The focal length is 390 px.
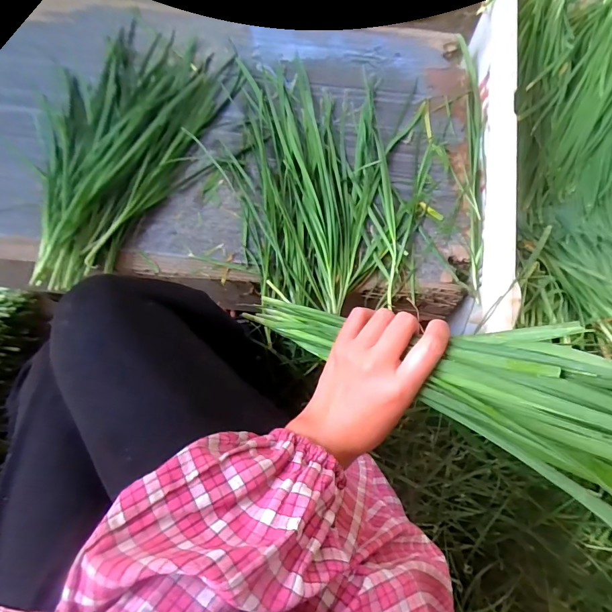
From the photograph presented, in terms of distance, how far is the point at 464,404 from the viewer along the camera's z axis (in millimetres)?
221

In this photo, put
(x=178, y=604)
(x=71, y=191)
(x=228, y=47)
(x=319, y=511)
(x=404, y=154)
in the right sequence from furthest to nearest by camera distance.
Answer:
1. (x=228, y=47)
2. (x=404, y=154)
3. (x=71, y=191)
4. (x=319, y=511)
5. (x=178, y=604)

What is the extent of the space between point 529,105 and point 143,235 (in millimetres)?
578

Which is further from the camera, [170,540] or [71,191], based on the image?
[71,191]

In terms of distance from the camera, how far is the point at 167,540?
192 mm

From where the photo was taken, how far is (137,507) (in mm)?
197

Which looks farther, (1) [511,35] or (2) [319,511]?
(1) [511,35]

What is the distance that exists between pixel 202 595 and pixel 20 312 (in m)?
0.696

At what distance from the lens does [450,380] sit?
22.7 cm

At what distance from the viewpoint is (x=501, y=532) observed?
2.066ft

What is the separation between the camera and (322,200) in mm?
473

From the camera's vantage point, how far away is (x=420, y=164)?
19.88 inches

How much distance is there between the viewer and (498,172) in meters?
0.428

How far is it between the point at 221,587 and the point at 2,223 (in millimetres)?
507

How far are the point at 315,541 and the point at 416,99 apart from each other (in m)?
0.546

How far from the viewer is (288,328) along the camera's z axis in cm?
32.2

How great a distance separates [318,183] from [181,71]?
265 mm

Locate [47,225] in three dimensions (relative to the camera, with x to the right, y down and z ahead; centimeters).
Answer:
(-29.0, -9.1, 43.7)

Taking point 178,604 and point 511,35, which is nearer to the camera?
point 178,604

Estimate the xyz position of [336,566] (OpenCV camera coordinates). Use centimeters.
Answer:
(1.7, 14.3, 21.5)

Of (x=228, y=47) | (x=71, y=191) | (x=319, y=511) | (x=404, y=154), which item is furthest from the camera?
(x=228, y=47)

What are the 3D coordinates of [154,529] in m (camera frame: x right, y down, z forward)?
(-0.076, 0.112, 0.195)

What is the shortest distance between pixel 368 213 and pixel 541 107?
13.67 inches
